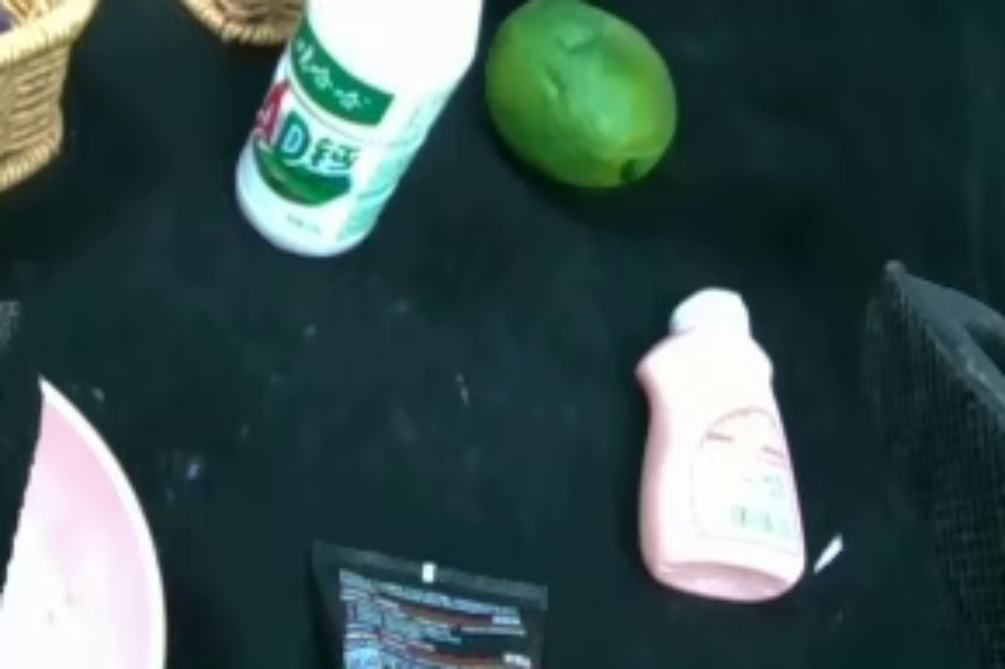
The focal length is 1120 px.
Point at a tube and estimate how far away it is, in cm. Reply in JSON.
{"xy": [431, 625], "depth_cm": 32.0}
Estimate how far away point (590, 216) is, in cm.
44.2
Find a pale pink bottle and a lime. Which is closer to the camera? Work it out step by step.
Pale pink bottle: at (722, 528), depth ≈ 35.5 cm
Lime: at (577, 67), depth ≈ 40.7 cm
Comparison: 35.5 < 40.7
Closer: pale pink bottle
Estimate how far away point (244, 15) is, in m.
0.414
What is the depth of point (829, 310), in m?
0.463
